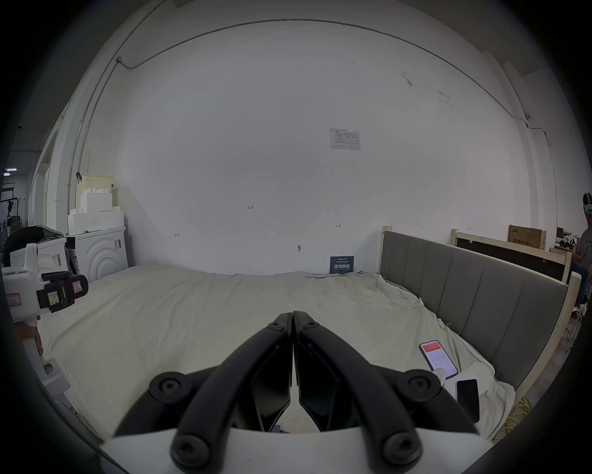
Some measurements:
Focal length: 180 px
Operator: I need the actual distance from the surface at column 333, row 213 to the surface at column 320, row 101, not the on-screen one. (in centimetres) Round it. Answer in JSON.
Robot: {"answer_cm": 88}
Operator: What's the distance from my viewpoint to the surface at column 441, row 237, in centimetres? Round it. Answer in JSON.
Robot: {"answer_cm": 120}
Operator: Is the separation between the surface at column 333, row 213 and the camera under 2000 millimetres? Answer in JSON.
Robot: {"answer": true}
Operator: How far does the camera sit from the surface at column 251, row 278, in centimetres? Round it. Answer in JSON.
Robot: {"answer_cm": 108}
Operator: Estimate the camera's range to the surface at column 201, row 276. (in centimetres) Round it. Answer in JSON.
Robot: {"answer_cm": 106}
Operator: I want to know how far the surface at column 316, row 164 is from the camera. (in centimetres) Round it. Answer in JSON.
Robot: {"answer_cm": 113}
